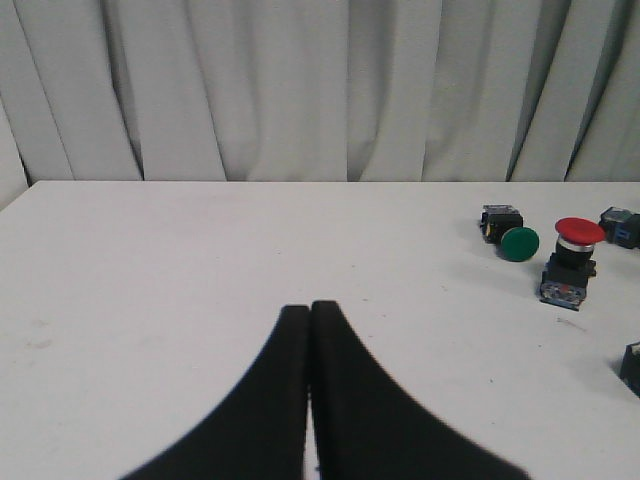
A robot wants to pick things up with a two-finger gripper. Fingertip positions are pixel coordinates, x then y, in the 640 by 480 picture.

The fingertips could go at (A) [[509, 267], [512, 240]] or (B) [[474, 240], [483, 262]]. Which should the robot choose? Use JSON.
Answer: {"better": "A", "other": "misses"}

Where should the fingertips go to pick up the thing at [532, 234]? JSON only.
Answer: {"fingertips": [[490, 253], [544, 256]]}

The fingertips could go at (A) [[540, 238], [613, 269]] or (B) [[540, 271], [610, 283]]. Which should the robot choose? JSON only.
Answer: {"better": "A", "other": "misses"}

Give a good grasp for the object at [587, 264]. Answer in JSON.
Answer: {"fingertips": [[536, 247], [610, 265]]}

